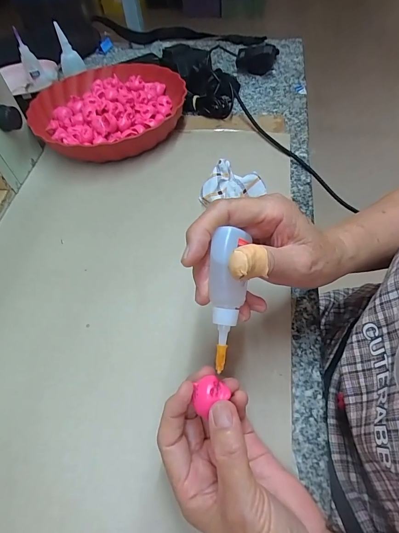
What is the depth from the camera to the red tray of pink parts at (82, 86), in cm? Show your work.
Opposite edges: (27, 121), (186, 94)
Physical size across the line of sight ≈ 25.5 cm
Apparent size = √((186 − 27)² + (121 − 94)²) = 161 px
Focal length ≈ 310 px
Distance = focal length × physical size / apparent size = 310 × 25.5 / 161 = 49.1 cm
